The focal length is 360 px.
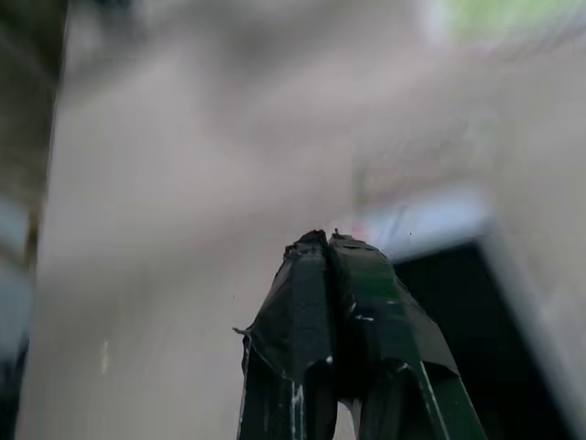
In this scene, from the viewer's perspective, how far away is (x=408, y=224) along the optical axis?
0.142m

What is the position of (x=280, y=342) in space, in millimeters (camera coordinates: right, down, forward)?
(-1, 20, 60)

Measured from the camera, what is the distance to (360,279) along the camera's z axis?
6.8cm

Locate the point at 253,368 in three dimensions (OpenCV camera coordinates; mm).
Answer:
(-6, 24, 59)

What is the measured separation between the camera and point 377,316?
2.41 inches

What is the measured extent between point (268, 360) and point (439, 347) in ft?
0.093

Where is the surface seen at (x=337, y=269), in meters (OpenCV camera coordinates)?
(0.010, 0.010, 0.074)

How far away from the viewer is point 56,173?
0.226 meters

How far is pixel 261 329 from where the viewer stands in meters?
0.064

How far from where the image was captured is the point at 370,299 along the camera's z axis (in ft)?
0.210

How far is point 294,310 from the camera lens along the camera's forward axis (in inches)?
2.47

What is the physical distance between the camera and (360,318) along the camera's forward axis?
62mm

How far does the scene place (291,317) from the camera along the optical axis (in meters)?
0.062
